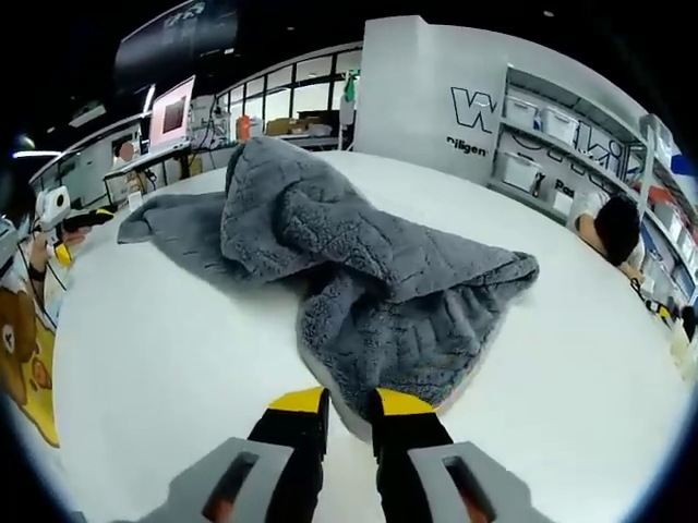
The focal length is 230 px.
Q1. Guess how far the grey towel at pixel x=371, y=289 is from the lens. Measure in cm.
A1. ~17 cm

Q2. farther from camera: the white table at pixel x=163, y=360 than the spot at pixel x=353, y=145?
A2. no

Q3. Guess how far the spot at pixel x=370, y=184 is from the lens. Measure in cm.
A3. ~50 cm

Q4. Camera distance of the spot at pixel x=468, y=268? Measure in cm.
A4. ~18 cm

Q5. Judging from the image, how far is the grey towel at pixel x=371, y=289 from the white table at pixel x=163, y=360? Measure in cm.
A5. ~17 cm

